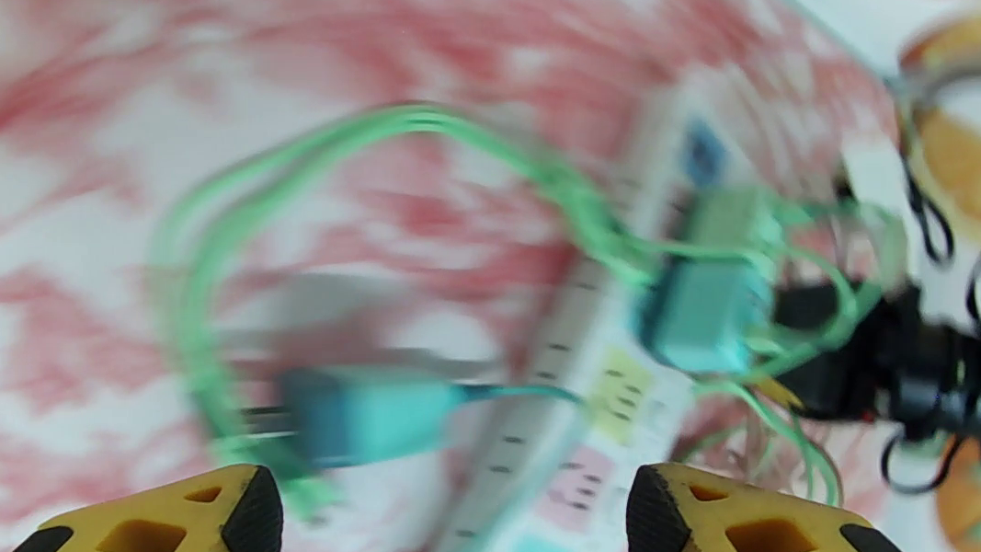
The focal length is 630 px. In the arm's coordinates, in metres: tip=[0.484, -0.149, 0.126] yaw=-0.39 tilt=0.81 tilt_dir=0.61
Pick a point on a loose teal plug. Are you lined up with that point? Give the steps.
Loose teal plug: at (369, 418)
Where the gripper would land if it went straight down: (242, 386)
Offset right in the picture ≈ 0.028 m
Offset up in the picture ≈ -0.004 m
Picture right, in the arm's axes = (cos(yaw), sin(yaw)) = (cos(-0.39), sin(-0.39)) = (0.925, -0.380)
Picture up, in the arm's axes = (-sin(yaw), cos(yaw)) = (0.380, 0.925)
Move = offset right × picture right + offset up × picture up = 0.028 × (0.925, -0.380) + (-0.004) × (0.380, 0.925) = (0.024, -0.014) m
Target = tip + move = (0.484, -0.149) + (0.024, -0.014) = (0.508, -0.163) m
Distance to move = √(0.024² + (-0.014)²) = 0.028 m
Lined up (within 0.02 m)? 0.028 ≥ 0.02, so no
